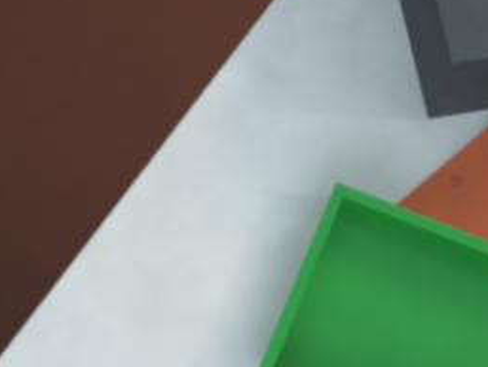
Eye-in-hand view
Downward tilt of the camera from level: 72°
